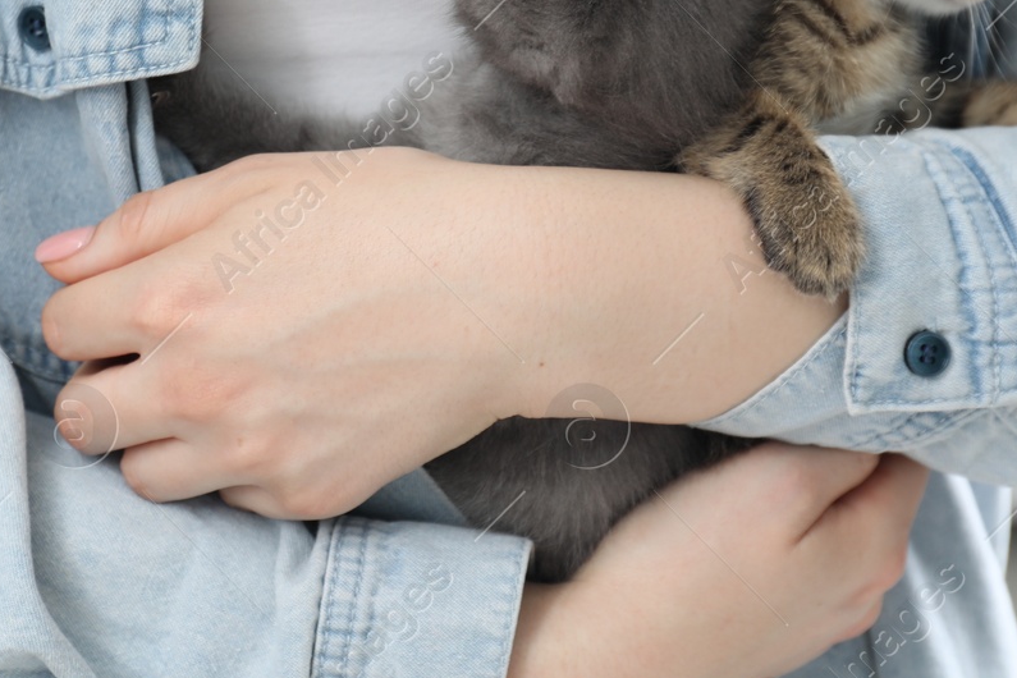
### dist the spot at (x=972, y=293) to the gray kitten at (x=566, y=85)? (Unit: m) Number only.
0.141

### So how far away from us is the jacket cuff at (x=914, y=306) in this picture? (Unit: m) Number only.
0.509

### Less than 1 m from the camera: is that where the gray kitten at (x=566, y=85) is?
yes

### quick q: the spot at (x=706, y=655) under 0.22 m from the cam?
no

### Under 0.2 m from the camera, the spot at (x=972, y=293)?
no

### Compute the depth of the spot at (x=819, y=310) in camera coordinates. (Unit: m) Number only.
0.512

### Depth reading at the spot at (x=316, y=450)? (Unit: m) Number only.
0.487

